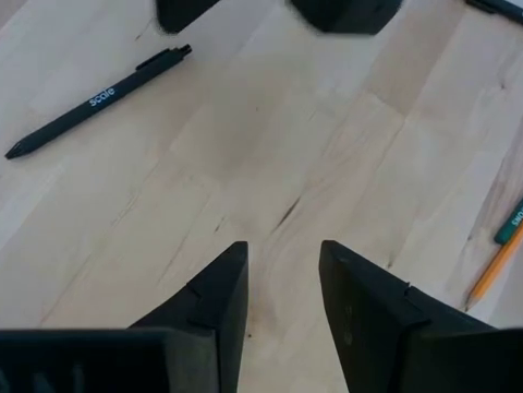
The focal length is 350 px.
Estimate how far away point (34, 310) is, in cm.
22.0
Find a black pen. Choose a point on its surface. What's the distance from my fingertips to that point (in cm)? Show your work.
Where the fingertips would meet: at (283, 261), depth ≈ 11.0 cm
Black pen: at (171, 56), depth ≈ 25.7 cm
Ahead = object depth − fingertip depth = 25.7 − 11.0 = 14.7 cm
Right of the fingertips ≈ -6.8 cm
Down from the fingertips ≈ -12.4 cm
Total distance = √(ahead² + right² + down²) = √(14.7² + (-6.8)² + (-12.4)²) = 20.4 cm
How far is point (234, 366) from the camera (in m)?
0.081
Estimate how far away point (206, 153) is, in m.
0.256
